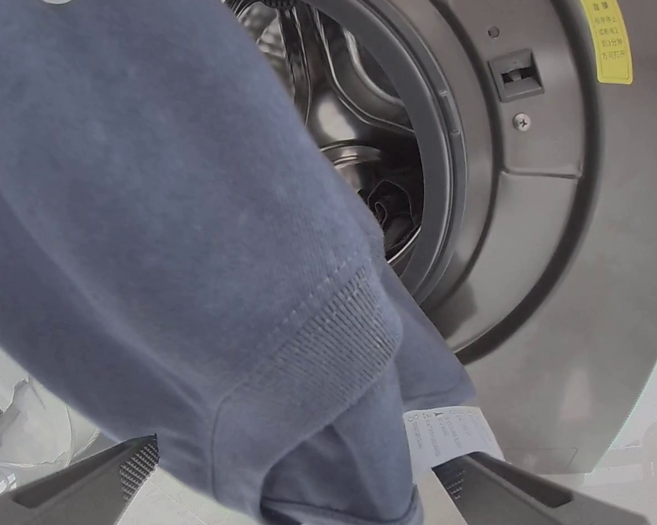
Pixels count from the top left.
Distance of the surface at (235, 521) relative to the surface at (450, 284)? No need to be exact.

57 cm

Distance of the surface at (535, 297) relative to the surface at (357, 76)? No need to be exact.

35 cm

Distance of the surface at (493, 388) relative to the surface at (419, 287)? No need to be exact.

12 cm

